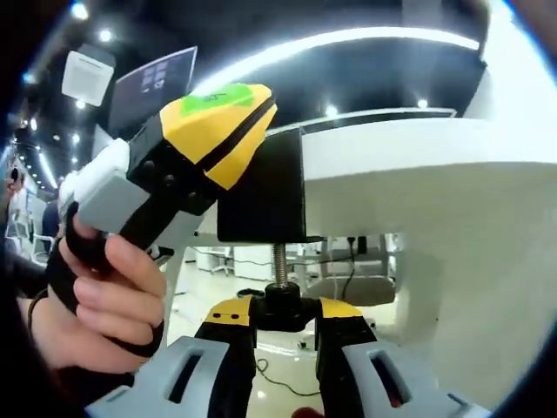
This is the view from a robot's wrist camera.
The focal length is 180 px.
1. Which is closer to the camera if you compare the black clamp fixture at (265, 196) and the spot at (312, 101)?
black clamp fixture at (265, 196)
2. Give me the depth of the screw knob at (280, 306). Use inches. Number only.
3.7
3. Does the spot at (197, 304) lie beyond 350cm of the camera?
no
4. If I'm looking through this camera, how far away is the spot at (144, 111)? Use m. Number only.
0.634
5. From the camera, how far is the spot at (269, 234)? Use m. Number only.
0.093
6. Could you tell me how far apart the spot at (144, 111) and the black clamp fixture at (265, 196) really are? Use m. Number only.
1.033
